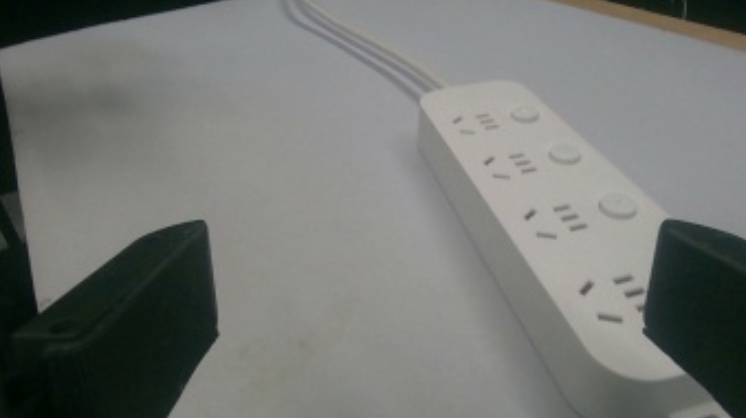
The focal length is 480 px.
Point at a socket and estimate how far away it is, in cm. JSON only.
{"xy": [562, 221], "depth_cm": 19.2}
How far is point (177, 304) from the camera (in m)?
0.077
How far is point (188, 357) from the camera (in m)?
0.080
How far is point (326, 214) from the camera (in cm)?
25.1
